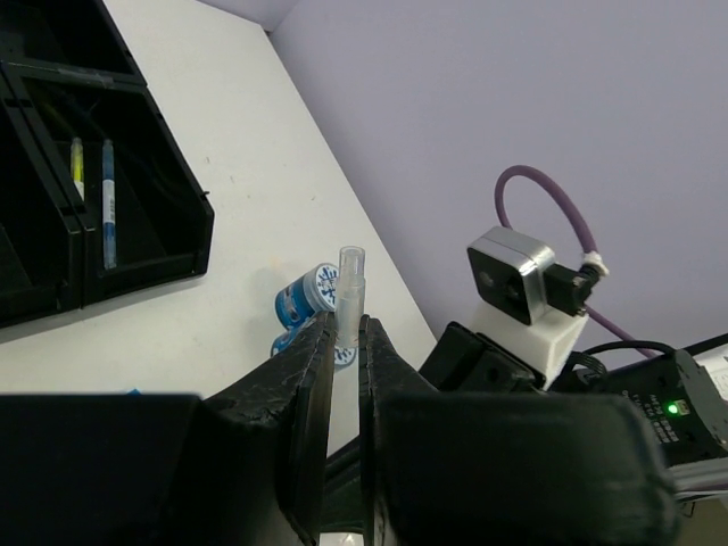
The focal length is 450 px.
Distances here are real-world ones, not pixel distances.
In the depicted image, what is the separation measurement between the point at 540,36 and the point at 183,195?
547 mm

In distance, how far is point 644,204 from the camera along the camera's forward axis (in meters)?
0.615

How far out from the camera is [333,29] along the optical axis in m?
0.786

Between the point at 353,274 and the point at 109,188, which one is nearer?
the point at 353,274

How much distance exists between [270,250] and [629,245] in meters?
0.503

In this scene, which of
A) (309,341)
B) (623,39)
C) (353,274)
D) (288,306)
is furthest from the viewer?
(623,39)

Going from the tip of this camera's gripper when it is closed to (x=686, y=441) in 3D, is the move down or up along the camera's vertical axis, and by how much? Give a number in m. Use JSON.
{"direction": "down", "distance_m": 0.067}

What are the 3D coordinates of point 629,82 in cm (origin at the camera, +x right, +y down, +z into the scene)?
(35.8, -26.2, 59.5)

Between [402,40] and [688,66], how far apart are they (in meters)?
0.408

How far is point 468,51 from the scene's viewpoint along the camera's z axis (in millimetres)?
687

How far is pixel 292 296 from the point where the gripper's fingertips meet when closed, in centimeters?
36.3

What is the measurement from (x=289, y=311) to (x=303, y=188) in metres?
0.242

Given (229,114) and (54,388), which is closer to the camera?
(54,388)

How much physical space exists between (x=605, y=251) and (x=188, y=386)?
58.6 cm

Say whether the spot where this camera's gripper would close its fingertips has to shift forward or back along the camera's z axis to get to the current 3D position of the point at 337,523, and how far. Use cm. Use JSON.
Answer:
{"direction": "forward", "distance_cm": 5.5}

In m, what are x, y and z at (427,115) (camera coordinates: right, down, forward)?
(0.104, -0.267, 0.737)

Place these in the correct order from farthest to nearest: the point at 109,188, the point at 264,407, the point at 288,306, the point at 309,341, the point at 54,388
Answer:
the point at 288,306 > the point at 109,188 > the point at 54,388 > the point at 309,341 > the point at 264,407

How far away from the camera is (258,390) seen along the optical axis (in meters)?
0.084

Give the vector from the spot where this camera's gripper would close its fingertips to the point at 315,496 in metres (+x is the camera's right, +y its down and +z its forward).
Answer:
(-0.006, 0.038, -0.039)

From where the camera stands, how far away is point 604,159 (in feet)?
2.059

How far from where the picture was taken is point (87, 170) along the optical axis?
0.416 metres

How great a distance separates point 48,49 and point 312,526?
0.537 metres

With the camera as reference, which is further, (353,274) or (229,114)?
(229,114)

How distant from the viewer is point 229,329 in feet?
1.507

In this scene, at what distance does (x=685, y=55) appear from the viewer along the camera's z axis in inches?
22.09

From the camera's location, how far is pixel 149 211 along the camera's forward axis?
439 millimetres

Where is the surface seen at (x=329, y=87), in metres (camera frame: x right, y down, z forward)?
(-0.063, -0.347, 0.813)
